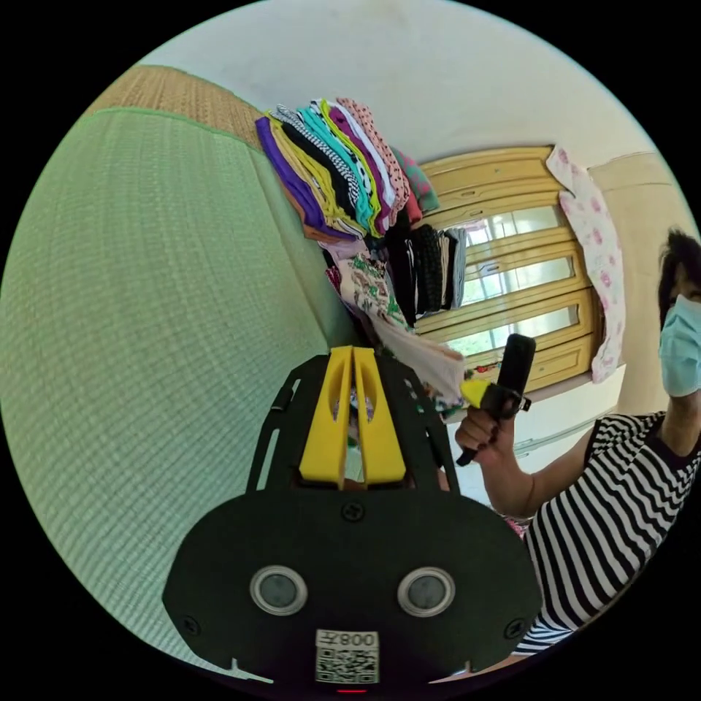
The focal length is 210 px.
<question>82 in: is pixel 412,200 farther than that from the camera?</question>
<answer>no</answer>
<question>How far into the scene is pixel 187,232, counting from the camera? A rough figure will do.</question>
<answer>~9 in</answer>
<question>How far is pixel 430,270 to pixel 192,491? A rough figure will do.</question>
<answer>~55 in</answer>
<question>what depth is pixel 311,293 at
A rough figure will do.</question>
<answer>~21 in</answer>
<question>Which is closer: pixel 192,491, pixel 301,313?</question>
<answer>pixel 192,491</answer>
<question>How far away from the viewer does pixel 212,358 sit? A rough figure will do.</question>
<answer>~10 in</answer>
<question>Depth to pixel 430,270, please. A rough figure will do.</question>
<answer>~46 in</answer>
